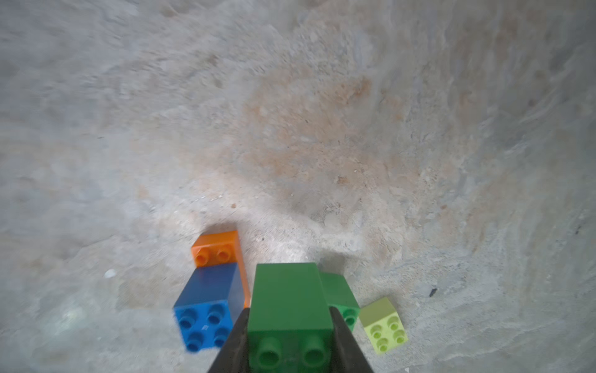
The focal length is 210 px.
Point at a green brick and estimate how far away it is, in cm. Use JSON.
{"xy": [290, 324], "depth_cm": 7.6}
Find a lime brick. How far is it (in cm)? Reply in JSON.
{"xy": [379, 317], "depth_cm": 18.4}
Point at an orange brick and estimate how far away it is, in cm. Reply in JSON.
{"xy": [216, 249], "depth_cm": 15.2}
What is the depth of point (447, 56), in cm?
14.8
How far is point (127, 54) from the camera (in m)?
0.135
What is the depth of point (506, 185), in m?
0.177
